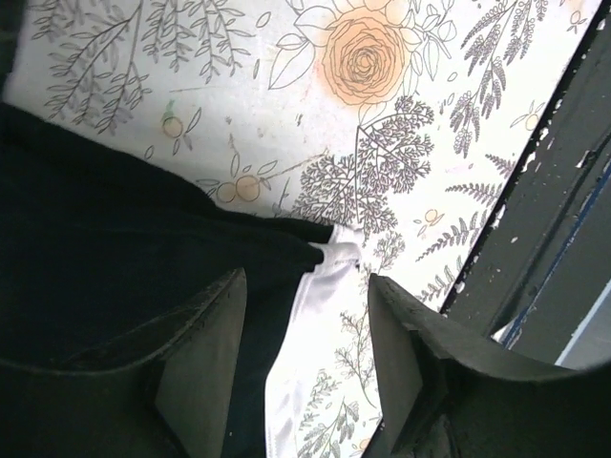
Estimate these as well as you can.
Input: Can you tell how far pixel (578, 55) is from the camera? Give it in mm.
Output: 210 millimetres
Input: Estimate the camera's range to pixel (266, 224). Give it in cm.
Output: 20 centimetres
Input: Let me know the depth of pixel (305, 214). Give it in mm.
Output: 205 millimetres
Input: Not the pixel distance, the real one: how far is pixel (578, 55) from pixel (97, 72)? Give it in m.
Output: 0.23 metres
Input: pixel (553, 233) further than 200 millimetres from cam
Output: Yep
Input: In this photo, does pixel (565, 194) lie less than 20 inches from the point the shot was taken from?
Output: Yep
